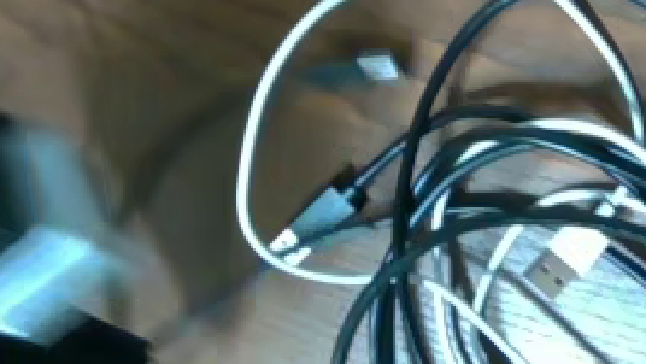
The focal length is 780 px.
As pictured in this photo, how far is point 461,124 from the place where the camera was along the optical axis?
0.860 ft

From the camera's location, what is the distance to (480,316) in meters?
0.26

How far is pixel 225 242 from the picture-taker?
0.33 metres

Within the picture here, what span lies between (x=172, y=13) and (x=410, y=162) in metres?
0.13

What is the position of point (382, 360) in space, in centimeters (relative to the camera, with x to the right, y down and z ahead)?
(2.2, 6.4, 28.2)

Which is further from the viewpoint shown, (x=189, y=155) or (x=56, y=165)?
(x=189, y=155)

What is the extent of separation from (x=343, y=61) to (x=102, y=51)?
122mm

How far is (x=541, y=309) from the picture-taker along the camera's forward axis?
253 millimetres

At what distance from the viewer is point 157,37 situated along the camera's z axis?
33.7 centimetres

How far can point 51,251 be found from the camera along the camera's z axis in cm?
23.7

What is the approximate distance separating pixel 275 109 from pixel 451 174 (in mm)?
83

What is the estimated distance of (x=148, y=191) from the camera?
1.152 feet

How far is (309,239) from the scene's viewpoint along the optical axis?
0.980ft

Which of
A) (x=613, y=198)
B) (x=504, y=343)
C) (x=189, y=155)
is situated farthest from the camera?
(x=189, y=155)

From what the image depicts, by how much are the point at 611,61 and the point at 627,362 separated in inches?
3.78

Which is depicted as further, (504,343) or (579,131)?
(504,343)

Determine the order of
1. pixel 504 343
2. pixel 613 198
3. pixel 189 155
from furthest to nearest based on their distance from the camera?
pixel 189 155
pixel 504 343
pixel 613 198

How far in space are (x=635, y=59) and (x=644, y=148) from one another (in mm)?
29

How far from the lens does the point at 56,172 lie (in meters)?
0.23

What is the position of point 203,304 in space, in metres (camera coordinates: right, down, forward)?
(-0.047, 0.051, 0.341)

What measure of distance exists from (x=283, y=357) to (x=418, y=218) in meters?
0.09

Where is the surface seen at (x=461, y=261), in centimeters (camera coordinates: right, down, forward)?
(4.9, 2.8, 26.8)

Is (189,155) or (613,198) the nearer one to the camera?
(613,198)
